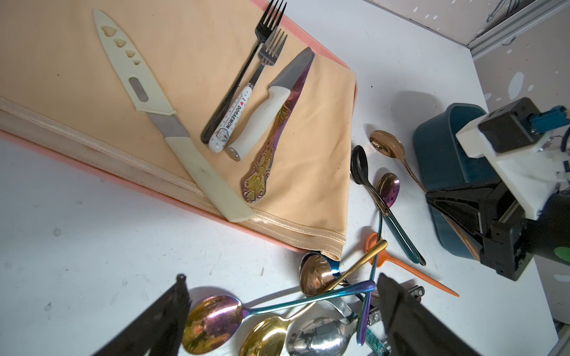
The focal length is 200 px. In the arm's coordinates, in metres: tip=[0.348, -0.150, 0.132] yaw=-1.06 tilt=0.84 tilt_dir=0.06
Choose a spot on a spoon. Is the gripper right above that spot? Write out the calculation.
Spoon: at (384, 141)
Where the gripper would land: (231, 259)
Error right in the picture: about 0.223 m
Error up in the picture: about 0.153 m
Picture right, in the arm's axes = (cos(yaw), sin(yaw)) = (cos(-1.06), sin(-1.06)) = (0.489, -0.872)
Picture up, in the arm's axes = (-sin(yaw), cos(yaw)) = (0.872, 0.489)
Move = error right * picture right + error up * picture up = 0.223 * (0.489, -0.872) + 0.153 * (0.872, 0.489) = (0.242, -0.120) m
New position = tip + move = (0.348, -0.150) + (0.242, -0.120) = (0.590, -0.270) m
Length of the move = sqrt(0.242^2 + (-0.120)^2) = 0.270 m
Lined up (within 0.02 m)? 0.270 >= 0.02, so no
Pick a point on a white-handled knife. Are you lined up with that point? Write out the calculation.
White-handled knife: at (141, 85)
Where the gripper would land: (231, 259)
Error right in the picture: about -0.096 m
Error up in the picture: about 0.148 m
Picture right, in the arm's axes = (cos(yaw), sin(yaw)) = (cos(-1.06), sin(-1.06)) = (0.489, -0.872)
Picture up, in the arm's axes = (-sin(yaw), cos(yaw)) = (0.872, 0.489)
Move = error right * picture right + error up * picture up = -0.096 * (0.489, -0.872) + 0.148 * (0.872, 0.489) = (0.082, 0.156) m
New position = tip + move = (0.348, -0.150) + (0.082, 0.156) = (0.430, 0.006) m
Length of the move = sqrt(0.082^2 + 0.156^2) = 0.176 m
Lined up (within 0.02 m)? 0.176 >= 0.02, so no
